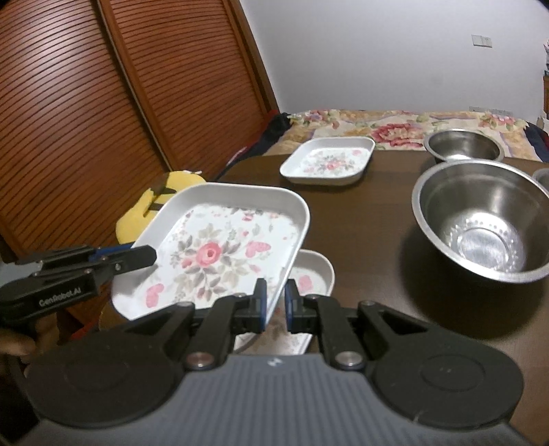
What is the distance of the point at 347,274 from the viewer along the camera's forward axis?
0.24 metres

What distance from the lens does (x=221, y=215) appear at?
8.38 inches

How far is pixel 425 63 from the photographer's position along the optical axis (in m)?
1.39

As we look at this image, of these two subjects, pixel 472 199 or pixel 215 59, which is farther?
pixel 215 59

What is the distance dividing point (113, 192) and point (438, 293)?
2.981 ft

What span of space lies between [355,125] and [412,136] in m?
0.34

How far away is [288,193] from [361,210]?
16.1cm

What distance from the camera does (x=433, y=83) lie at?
57.75 inches

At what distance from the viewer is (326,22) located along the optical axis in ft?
5.01

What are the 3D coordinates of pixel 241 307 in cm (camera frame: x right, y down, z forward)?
(-1.4, 3.3, 9.8)

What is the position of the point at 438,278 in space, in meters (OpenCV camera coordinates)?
(0.154, 0.051, 0.201)

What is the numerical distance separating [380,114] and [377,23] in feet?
3.07

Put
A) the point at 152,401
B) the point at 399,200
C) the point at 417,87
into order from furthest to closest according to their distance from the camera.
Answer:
the point at 417,87 → the point at 399,200 → the point at 152,401

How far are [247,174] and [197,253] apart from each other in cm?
33.5

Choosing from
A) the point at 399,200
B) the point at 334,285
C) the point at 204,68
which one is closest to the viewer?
the point at 334,285

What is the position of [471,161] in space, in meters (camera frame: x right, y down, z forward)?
(0.222, -0.072, 0.219)

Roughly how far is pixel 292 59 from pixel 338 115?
3.392ft

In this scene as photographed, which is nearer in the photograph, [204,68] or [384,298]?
[384,298]

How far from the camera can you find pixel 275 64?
2.00 metres

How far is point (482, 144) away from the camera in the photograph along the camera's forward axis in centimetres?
27.8

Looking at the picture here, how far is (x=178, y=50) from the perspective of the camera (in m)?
0.81

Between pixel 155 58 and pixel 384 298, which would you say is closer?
pixel 384 298

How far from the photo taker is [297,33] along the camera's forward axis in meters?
1.70
